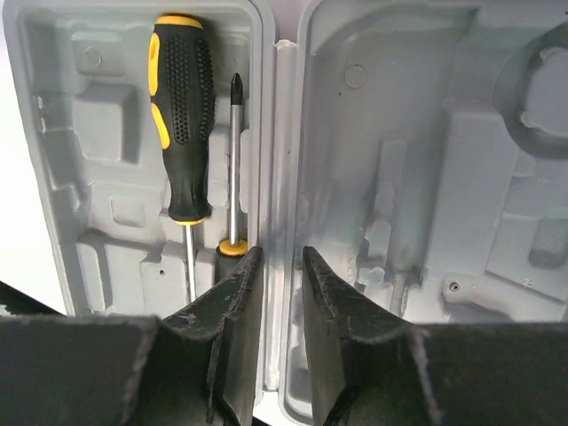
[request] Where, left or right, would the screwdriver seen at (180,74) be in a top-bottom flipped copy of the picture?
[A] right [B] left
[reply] B
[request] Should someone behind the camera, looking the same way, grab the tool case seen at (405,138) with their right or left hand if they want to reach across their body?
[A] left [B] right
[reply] A
